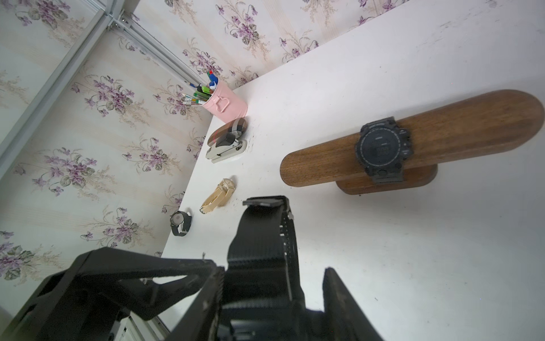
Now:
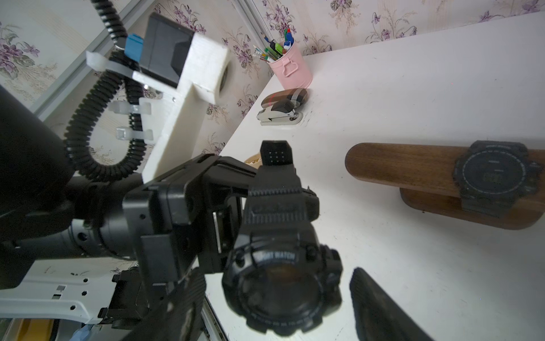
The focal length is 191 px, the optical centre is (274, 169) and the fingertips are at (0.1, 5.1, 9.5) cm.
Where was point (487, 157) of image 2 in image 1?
[373, 136]
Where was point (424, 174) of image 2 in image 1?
[339, 165]
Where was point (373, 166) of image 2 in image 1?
[302, 171]
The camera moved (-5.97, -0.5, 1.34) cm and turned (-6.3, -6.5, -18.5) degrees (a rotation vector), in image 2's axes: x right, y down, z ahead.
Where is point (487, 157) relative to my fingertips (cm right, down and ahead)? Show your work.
Same point in image 1: (373, 136)
Lens distortion: small
With the camera's turn undone = (373, 136) rotated by (6.3, 6.5, 18.5) degrees = (414, 151)
Parallax in x = 414 - 487 = -73 px
Pixels from centre = 414 - 274 = 140 px
Depth = (focal length · move right - pixels from centre · move ahead) / parallax = (191 · (-5.97) - 140 · 1.34) / (-73) = (-1140.27 - 187.6) / (-73) = -1327.87 / (-73) = 18.2 cm
Right of the camera = (x - centre x) · depth / focal length = (487 - 274) · 18.2 / 191 = 20.3 cm
Down from the camera = (y - centre y) · depth / focal length = (157 - 169) · 18.2 / 191 = -1.1 cm
Offset = (right, down, depth) - fingertips = (20.3, -1.1, 18.2) - (0.1, 5.1, 9.5) = (20.2, -6.2, 8.7) cm
Between the fingers? no
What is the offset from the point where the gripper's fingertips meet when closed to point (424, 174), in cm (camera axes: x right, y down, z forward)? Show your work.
Same point in image 1: (339, 165)
Lens distortion: small
With the camera's turn undone = (339, 165) rotated by (6.3, 6.5, 18.5) degrees = (365, 169)
Parallax in x = 365 - 424 = -59 px
Pixels from centre = 365 - 274 = 91 px
Depth = (focal length · move right - pixels from centre · move ahead) / parallax = (191 · (-5.97) - 91 · 1.34) / (-59) = (-1140.27 - 121.94) / (-59) = -1262.21 / (-59) = 21.4 cm
Right of the camera = (x - centre x) · depth / focal length = (424 - 274) · 21.4 / 191 = 16.8 cm
Down from the camera = (y - centre y) · depth / focal length = (174 - 169) · 21.4 / 191 = 0.6 cm
Offset = (right, down, depth) - fingertips = (16.8, 0.6, 21.4) - (0.1, 5.1, 9.5) = (16.7, -4.5, 11.9) cm
Between the fingers? no
